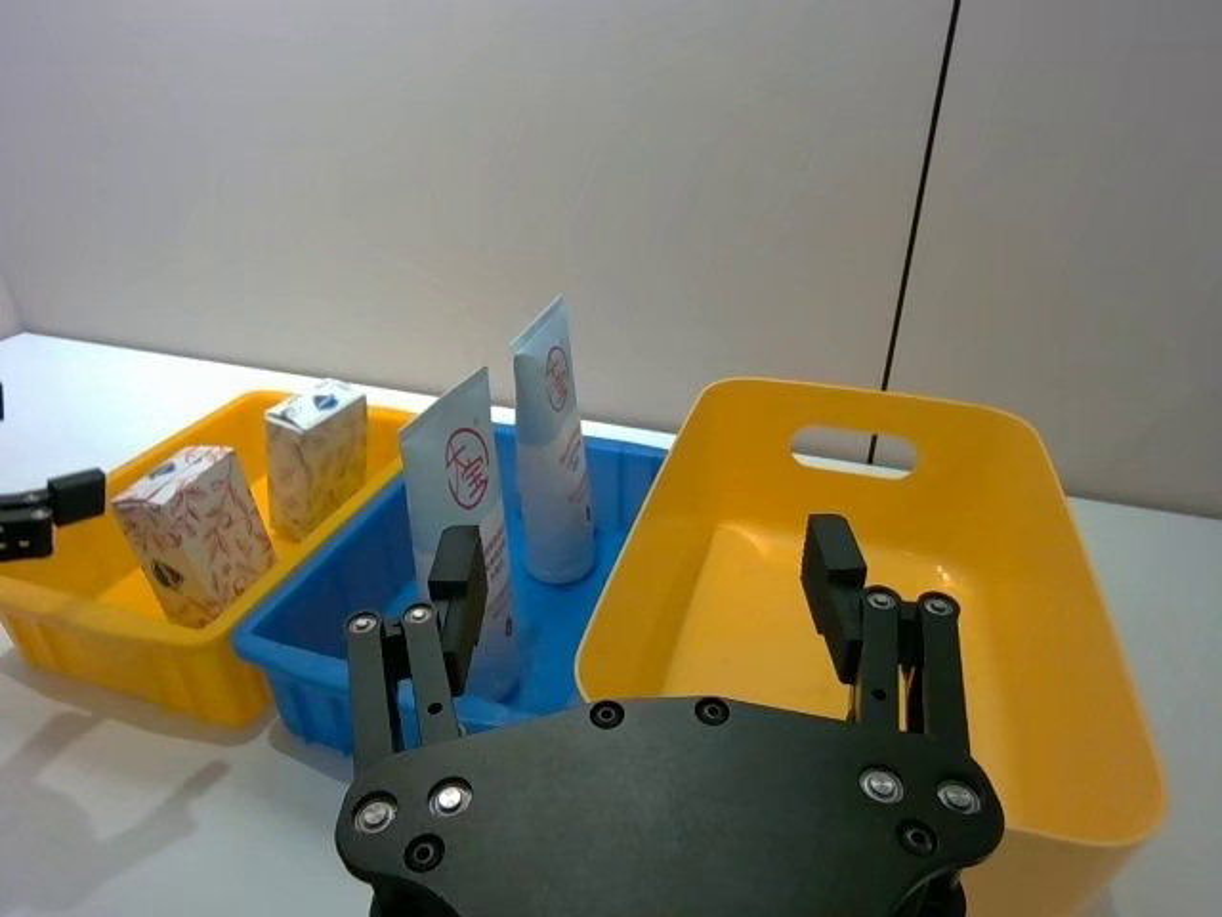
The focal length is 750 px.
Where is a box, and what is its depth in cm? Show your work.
Position in the image: (316, 428)
Edge pixels: (268, 459), (365, 459)
Apparent size = 365 - 268 = 97 px
True size ≈ 6.0 cm
Depth = focal length * true size / apparent size = 750 * 6.0 / 97 = 46.4 cm
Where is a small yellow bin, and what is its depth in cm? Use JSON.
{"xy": [701, 612], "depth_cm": 43.0}
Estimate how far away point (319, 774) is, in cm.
34.9
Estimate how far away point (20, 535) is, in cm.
25.2
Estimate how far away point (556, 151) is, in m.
0.53
